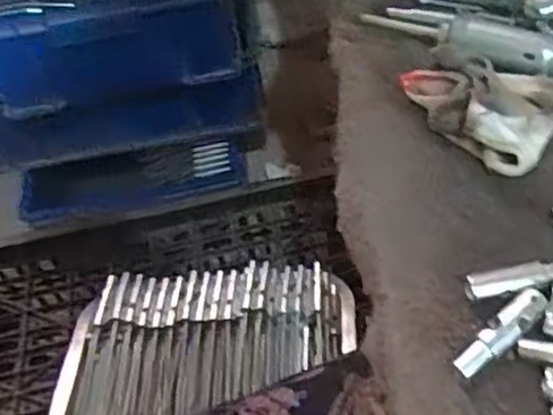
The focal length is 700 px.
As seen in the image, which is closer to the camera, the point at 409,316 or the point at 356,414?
the point at 409,316

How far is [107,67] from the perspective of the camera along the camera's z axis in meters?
0.830

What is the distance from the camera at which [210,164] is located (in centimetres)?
108.2

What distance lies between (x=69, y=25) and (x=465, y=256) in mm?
576

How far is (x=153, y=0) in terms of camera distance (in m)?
0.763

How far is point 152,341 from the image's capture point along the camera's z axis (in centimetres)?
66.1

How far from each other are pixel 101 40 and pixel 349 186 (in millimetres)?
500

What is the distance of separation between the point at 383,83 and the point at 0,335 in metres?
0.508

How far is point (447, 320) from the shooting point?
313mm

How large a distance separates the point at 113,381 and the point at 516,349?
0.441 m

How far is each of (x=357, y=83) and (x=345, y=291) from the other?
1.033ft

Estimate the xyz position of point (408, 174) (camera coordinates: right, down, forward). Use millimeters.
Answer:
(71, -18, 370)

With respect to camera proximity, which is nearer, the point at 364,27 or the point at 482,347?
the point at 482,347

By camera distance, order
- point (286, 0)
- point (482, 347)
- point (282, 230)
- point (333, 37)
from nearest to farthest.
point (482, 347), point (333, 37), point (282, 230), point (286, 0)

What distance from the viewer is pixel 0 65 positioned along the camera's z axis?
827mm

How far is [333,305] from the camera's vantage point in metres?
0.658

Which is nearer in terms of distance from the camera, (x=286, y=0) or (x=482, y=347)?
(x=482, y=347)

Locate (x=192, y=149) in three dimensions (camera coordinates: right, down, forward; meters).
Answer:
(-0.123, -0.090, 1.061)

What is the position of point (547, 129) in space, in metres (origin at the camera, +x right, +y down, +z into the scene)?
(0.149, -0.042, 0.369)

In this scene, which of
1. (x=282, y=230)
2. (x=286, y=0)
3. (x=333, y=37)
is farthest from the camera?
(x=286, y=0)

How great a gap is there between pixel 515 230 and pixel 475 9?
0.185 m

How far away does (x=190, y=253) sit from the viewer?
31.08 inches

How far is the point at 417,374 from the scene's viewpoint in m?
0.301
